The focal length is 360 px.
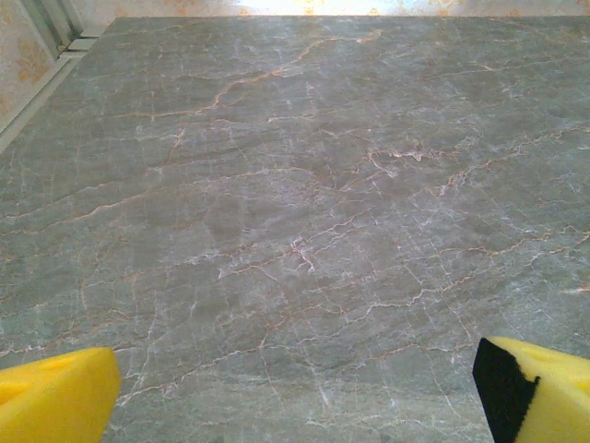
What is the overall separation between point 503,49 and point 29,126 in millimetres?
410

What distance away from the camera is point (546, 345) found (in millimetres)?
164

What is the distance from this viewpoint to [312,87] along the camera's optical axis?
0.984 ft

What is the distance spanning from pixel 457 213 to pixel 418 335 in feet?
0.270

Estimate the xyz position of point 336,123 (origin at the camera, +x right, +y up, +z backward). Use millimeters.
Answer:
(34, 74, -269)

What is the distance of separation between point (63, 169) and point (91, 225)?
6.3 cm

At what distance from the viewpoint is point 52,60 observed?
1.369 feet

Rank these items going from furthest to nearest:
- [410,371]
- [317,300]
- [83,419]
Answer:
[317,300]
[410,371]
[83,419]

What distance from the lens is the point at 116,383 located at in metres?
0.095

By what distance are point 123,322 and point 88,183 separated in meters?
0.111

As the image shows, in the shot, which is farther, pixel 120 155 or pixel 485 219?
pixel 120 155

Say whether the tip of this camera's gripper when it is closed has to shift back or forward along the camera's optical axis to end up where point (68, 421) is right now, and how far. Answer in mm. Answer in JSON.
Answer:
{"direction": "back", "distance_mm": 18}

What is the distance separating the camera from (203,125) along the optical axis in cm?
27.4

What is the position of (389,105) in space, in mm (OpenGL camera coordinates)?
(77, 90, -280)

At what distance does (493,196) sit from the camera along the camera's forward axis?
22.0cm

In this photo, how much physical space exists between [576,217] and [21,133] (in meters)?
0.385

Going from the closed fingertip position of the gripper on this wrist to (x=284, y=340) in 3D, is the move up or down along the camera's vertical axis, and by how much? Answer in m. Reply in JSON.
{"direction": "down", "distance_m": 0.020}

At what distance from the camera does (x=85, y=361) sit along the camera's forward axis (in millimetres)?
82

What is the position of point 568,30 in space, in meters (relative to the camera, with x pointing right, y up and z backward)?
(0.265, 0.182, -0.343)

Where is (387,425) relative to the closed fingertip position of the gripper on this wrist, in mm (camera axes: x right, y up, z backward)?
(38, -48, -53)

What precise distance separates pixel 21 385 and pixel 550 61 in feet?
1.333

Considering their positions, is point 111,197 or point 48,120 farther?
point 48,120

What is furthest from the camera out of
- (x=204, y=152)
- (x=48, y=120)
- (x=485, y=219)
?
(x=48, y=120)

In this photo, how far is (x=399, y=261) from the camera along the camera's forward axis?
0.636 feet

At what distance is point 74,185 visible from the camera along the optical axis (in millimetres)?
240

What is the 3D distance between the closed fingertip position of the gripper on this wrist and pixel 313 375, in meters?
0.075
